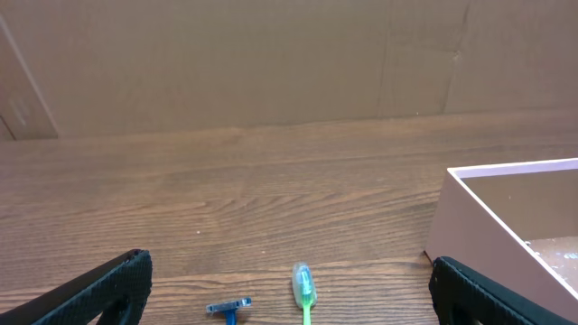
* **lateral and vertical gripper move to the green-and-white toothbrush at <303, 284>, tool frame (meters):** right: 0.013, down: 0.135
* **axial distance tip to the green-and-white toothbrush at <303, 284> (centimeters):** 11.2
